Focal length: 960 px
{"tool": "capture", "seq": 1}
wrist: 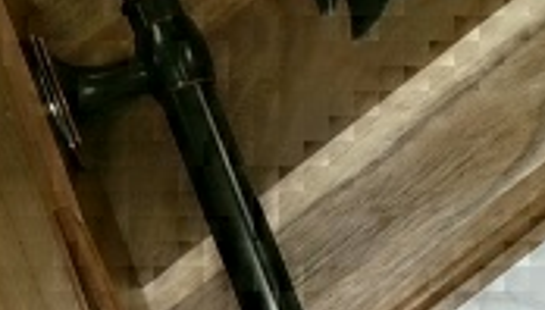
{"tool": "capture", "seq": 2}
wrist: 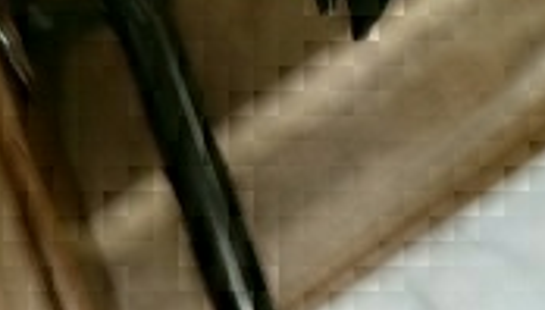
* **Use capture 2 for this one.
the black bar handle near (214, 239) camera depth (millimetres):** 341
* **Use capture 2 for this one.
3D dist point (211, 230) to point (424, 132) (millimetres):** 123
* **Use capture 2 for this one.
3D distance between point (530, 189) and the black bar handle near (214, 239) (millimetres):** 159
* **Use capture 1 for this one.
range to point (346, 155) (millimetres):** 441
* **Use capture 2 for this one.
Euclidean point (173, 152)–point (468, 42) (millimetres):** 151
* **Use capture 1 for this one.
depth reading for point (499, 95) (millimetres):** 447
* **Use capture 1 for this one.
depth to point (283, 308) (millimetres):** 360
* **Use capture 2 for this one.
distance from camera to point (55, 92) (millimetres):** 413
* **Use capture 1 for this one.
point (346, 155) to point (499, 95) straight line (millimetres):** 72
